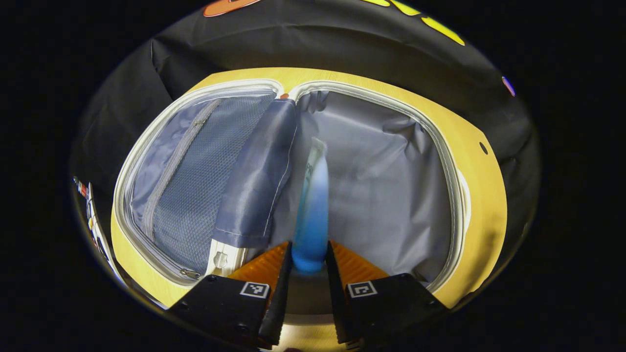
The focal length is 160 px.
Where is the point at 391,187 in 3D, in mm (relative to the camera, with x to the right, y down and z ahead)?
(101, 13, 177)

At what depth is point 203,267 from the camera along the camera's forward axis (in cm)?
8.5

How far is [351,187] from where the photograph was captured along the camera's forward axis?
17.6 centimetres

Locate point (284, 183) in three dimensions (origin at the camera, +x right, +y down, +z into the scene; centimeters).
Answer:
(-2.5, 0.6, 13.9)

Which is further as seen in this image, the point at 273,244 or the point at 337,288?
the point at 273,244

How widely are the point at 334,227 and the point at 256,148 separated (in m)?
0.116

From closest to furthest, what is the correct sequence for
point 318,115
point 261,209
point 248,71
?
1. point 261,209
2. point 318,115
3. point 248,71

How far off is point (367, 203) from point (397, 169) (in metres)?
0.073

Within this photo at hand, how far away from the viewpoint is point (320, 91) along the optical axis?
0.587ft

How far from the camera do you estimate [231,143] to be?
0.474ft

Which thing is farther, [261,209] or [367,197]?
[367,197]

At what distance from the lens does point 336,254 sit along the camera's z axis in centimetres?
10.8

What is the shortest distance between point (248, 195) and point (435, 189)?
193 millimetres

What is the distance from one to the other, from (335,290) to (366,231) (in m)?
0.100

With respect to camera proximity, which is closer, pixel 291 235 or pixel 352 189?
pixel 291 235

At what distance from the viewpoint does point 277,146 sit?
0.414ft

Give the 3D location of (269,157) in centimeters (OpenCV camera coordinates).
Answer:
(-3.4, -1.8, 11.8)

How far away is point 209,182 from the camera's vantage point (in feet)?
0.402

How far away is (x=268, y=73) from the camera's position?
0.310 meters

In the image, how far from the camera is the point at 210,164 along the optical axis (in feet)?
0.432

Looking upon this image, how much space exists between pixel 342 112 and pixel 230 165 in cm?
17.4

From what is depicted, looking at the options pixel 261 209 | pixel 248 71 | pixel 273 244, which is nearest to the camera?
pixel 261 209

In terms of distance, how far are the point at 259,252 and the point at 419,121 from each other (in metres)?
0.265
